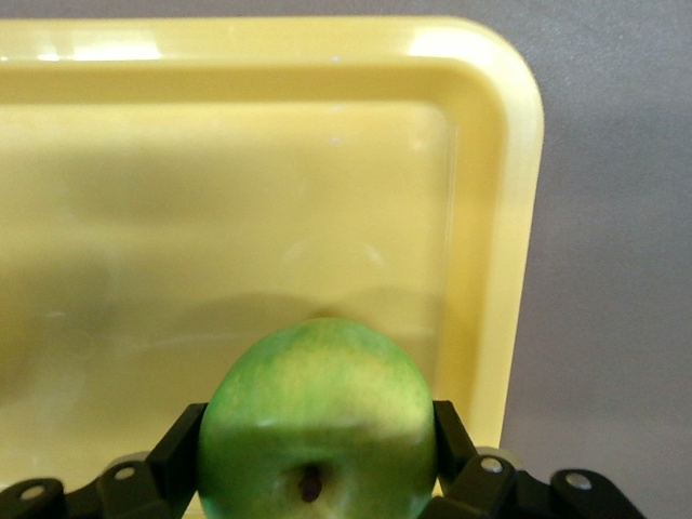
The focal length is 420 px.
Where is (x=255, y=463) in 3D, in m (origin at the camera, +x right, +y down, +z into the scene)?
(-0.026, 0.057, 0.117)

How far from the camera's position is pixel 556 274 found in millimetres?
187

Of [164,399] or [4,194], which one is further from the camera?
[164,399]

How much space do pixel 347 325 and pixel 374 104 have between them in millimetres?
85

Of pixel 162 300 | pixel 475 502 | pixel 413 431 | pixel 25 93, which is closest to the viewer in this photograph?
pixel 475 502

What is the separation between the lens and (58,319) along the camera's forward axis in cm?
19.3

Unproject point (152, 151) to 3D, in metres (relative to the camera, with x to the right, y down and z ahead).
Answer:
(-0.079, -0.044, 0.169)

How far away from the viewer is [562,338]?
19.8cm

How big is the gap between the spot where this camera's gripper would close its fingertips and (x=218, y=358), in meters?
0.063

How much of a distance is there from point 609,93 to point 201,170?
0.166 metres

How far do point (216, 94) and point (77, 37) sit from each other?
0.045m

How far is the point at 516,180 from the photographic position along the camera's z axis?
0.470ft

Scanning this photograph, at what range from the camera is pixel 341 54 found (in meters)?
0.132

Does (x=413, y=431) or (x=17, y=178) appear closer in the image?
(x=413, y=431)

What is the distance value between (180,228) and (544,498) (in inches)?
6.30

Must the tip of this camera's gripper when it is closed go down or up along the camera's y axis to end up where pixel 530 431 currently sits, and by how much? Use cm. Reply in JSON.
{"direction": "down", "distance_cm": 2.9}

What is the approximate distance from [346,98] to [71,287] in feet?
0.484

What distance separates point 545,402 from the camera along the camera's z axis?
0.210 meters

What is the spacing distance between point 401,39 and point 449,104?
3.5 centimetres

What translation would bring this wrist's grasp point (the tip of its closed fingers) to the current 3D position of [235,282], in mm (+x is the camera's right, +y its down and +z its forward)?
(-40, -50, 23)

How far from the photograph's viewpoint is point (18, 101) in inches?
6.33

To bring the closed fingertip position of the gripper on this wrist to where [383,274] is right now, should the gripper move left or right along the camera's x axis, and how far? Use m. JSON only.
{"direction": "right", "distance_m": 0.026}

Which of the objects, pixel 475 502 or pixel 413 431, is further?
pixel 413 431

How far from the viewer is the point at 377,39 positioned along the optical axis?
0.130 m

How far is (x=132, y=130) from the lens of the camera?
0.544 ft

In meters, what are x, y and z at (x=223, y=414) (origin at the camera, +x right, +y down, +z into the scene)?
(-0.037, 0.045, 0.122)

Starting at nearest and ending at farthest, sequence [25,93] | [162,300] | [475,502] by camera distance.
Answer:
[475,502]
[25,93]
[162,300]
